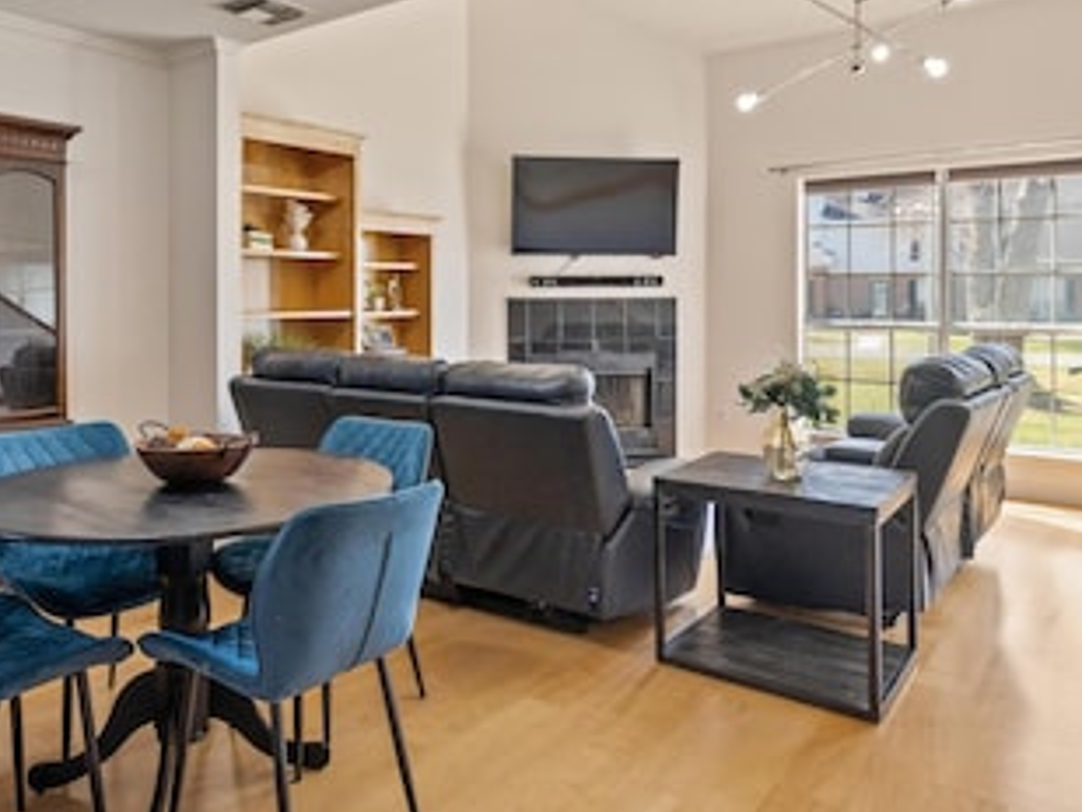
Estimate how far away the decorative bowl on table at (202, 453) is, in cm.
225.5
